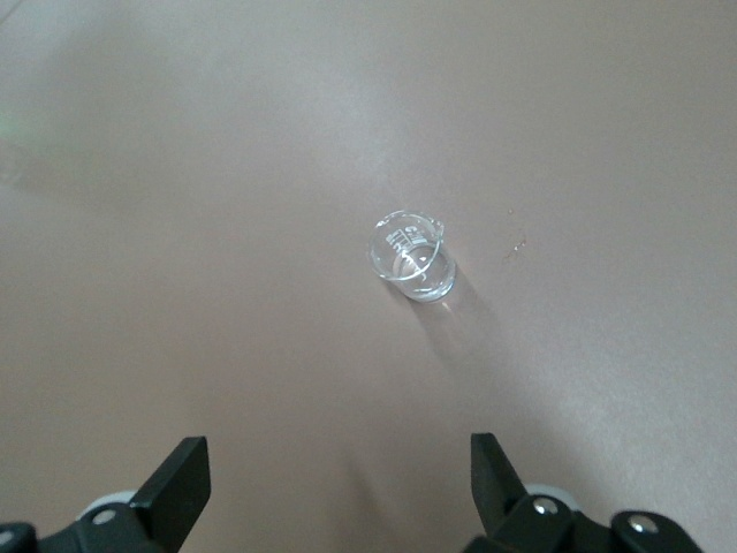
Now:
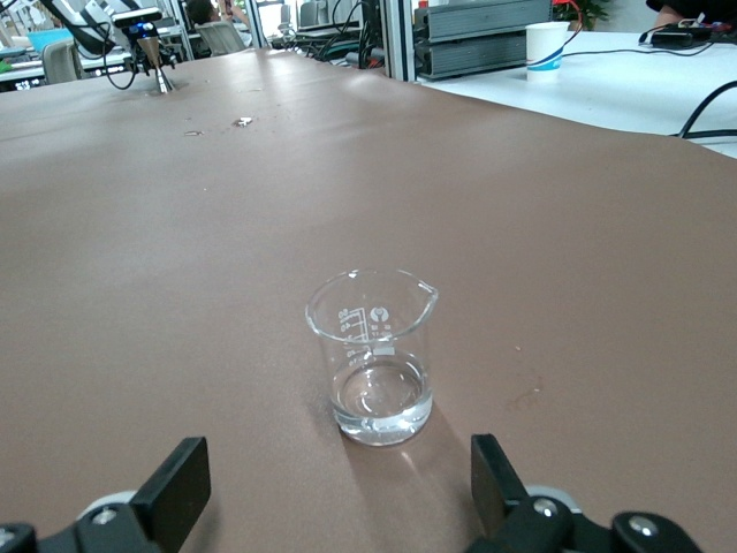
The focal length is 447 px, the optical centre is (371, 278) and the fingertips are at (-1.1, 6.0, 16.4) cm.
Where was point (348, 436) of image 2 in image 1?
[411, 298]
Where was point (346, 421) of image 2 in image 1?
[408, 292]
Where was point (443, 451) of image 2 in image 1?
[466, 298]
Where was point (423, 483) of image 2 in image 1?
[456, 319]
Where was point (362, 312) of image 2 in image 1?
[400, 231]
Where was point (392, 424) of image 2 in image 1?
[437, 293]
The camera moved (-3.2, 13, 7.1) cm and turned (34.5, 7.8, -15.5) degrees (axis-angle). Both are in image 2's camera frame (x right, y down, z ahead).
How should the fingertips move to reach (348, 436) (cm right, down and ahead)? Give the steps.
Match in image 1: (411, 298)
Lens distortion: small
With the camera's turn undone = (411, 298) rotated by (-34.5, -7.8, 15.5) degrees = (299, 616)
Shift in y = 616 - 436 = 180 px
Pixels from centre = 616 - 278 = 338 px
Depth = (focal length * move down - pixels from centre * move ahead) / shift = (447 * 13 - 338 * 7.1) / 180 = (5811 - 2399.8) / 180 = 3411.2 / 180 = 19.0 cm
Right of the camera = (x - centre x) * depth / focal length = (348 - 371) * 19.0 / 447 = -1.0 cm
Down from the camera = (y - centre y) * depth / focal length = (436 - 278) * 19.0 / 447 = 6.7 cm
From the fingertips = (right, down, depth) - fingertips = (-1.0, 6.7, 19.0) - (-1.1, 6.0, 16.4) = (0.1, 0.7, 2.6) cm
If I closed now, would that point be between the fingertips? no
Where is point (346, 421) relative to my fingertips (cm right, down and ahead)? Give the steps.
Match in image 1: (408, 292)
Lens distortion: small
With the camera's turn undone = (408, 292) rotated by (-34.5, -7.8, 15.5) degrees = (297, 606)
Shift in y = 606 - 421 = 185 px
Pixels from centre = 606 - 278 = 328 px
Depth = (focal length * move down - pixels from centre * move ahead) / shift = (447 * 13 - 328 * 7.1) / 185 = (5811 - 2328.8) / 185 = 3482.2 / 185 = 18.8 cm
Right of the camera = (x - centre x) * depth / focal length = (346 - 371) * 18.8 / 447 = -1.1 cm
Down from the camera = (y - centre y) * depth / focal length = (421 - 278) * 18.8 / 447 = 6.0 cm
From the fingertips = (right, down, depth) - fingertips = (-1.1, 6.0, 18.8) - (-1.1, 6.0, 16.4) = (0.0, 0.0, 2.4) cm
If I closed now, would that point be between the fingertips? no
